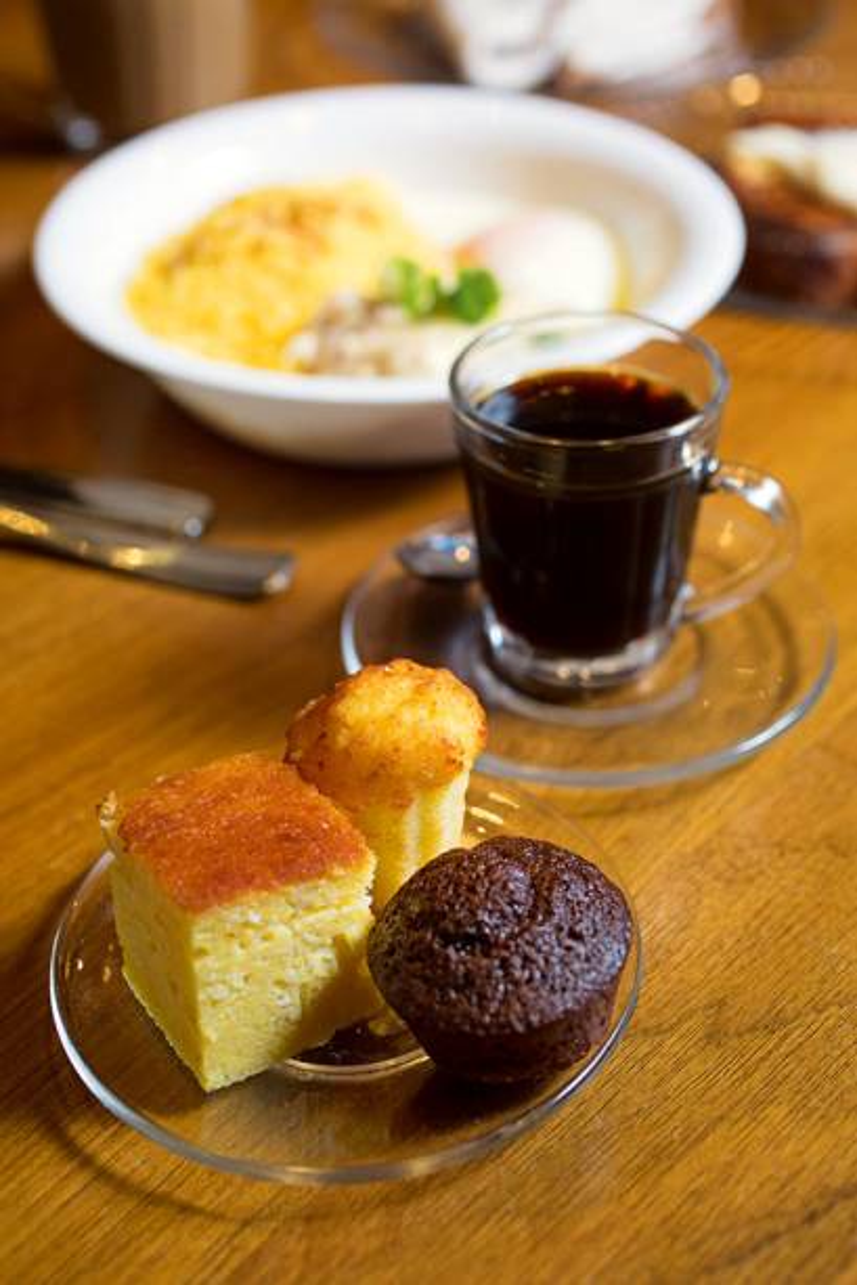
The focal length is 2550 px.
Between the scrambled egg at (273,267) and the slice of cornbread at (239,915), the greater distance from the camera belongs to the scrambled egg.
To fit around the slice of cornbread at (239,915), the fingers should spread 5.5 centimeters.
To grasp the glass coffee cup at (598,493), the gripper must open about 9.7 centimeters.
